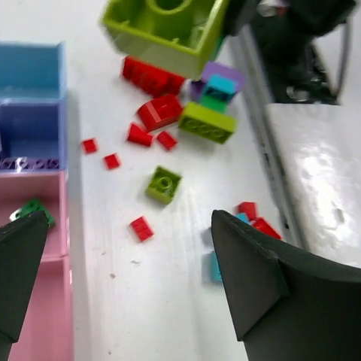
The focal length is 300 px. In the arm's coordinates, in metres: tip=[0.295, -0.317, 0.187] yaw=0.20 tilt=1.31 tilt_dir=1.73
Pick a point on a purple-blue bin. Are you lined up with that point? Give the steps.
Purple-blue bin: at (38, 120)
Where the gripper would land if lowered vertically: (110, 266)
Offset right in the picture ≈ -0.080 m
Offset up in the picture ≈ 0.140 m
Picture right, in the arm's axes = (cos(yaw), sin(yaw)) = (cos(0.20), sin(0.20)) = (0.980, 0.199)
Picture up, in the arm's axes = (-sin(yaw), cos(yaw)) = (-0.199, 0.980)
Move = offset right × picture right + offset up × picture up = -0.080 × (0.980, 0.199) + 0.140 × (-0.199, 0.980) = (-0.106, 0.121) m
New position = tip + move = (0.295, -0.317) + (-0.106, 0.121) = (0.189, -0.196) m
Distance to move = √((-0.106)² + 0.121²) = 0.161 m
Lined up (within 0.02 m)? 0.161 ≥ 0.02, so no
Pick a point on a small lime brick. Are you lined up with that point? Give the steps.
Small lime brick: at (164, 184)
Where the gripper would land if lowered vertically: (110, 266)
Offset right in the picture ≈ 0.059 m
Offset up in the picture ≈ 0.090 m
Picture right, in the arm's axes = (cos(yaw), sin(yaw)) = (cos(0.20), sin(0.20)) = (0.980, 0.199)
Picture up, in the arm's axes = (-sin(yaw), cos(yaw)) = (-0.199, 0.980)
Move = offset right × picture right + offset up × picture up = 0.059 × (0.980, 0.199) + 0.090 × (-0.199, 0.980) = (0.040, 0.100) m
New position = tip + move = (0.295, -0.317) + (0.040, 0.100) = (0.335, -0.217) m
Distance to move = √(0.040² + 0.100²) = 0.108 m
Lined up (within 0.02 m)? 0.108 ≥ 0.02, so no
